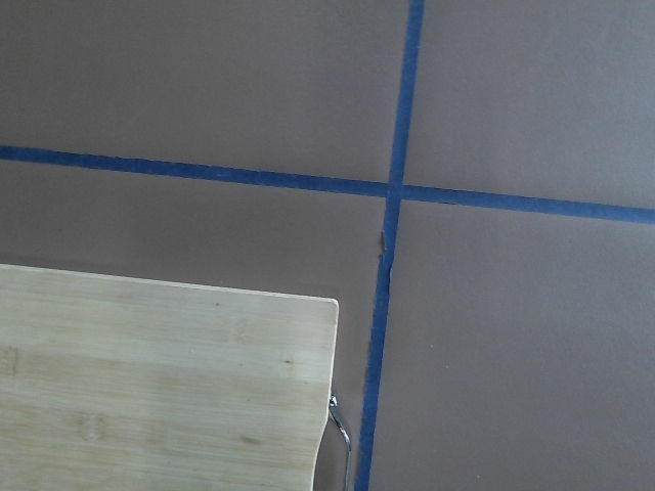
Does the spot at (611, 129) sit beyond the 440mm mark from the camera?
No.

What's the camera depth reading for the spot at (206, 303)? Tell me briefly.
About 322mm.

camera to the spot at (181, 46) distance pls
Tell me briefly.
It's about 335mm away.

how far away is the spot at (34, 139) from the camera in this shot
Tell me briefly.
It's 337mm away.

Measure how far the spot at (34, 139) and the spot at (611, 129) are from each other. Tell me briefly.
Just about 407mm.

